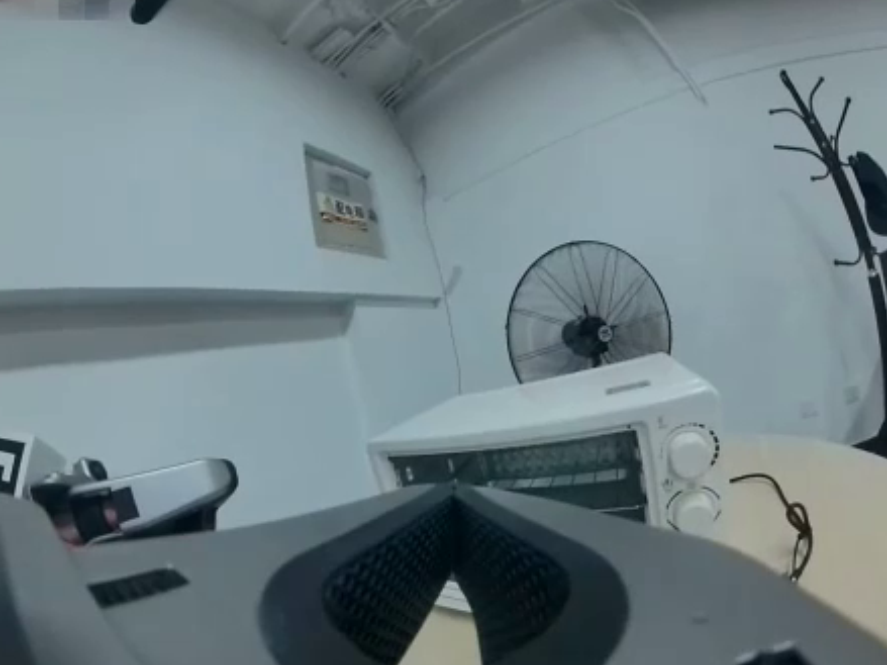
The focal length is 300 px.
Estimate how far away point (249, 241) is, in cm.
92.5
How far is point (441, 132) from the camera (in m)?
1.867
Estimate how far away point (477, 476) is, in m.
0.570
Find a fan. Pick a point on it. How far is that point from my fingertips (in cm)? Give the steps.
Where the fingertips would meet: at (433, 475), depth: about 10.7 cm
Fan: at (586, 308), depth: about 119.9 cm
Ahead = object depth - fingertip depth = 119.9 - 10.7 = 109.2 cm
Right of the fingertips: about 56.4 cm
Down from the fingertips: about -15.2 cm
Distance = sqrt(ahead^2 + right^2 + down^2) = sqrt(109.2^2 + 56.4^2 + (-15.2)^2) = 123.8 cm
